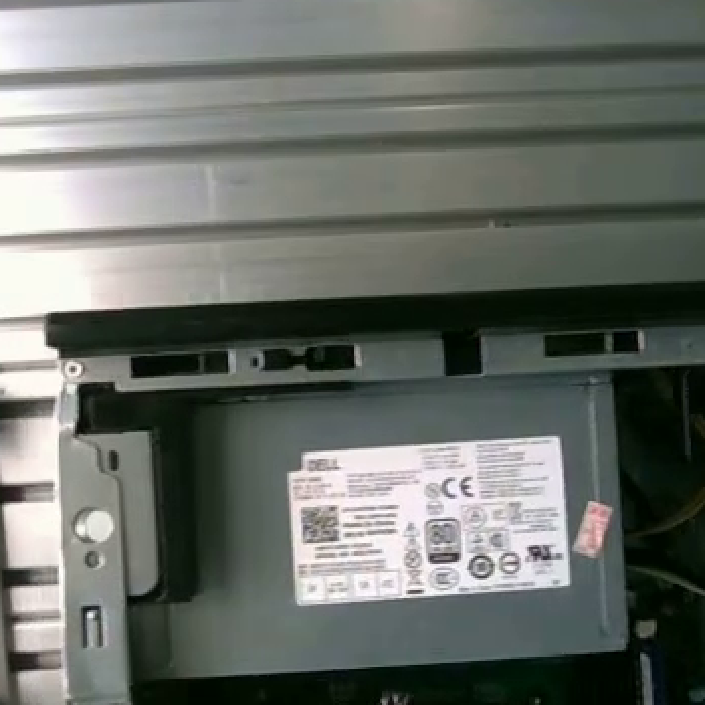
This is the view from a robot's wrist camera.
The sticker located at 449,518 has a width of 4.1 centimeters.
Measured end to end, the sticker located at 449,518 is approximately 7.8 centimeters.
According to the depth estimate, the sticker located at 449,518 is 22.6 centimeters from the camera.
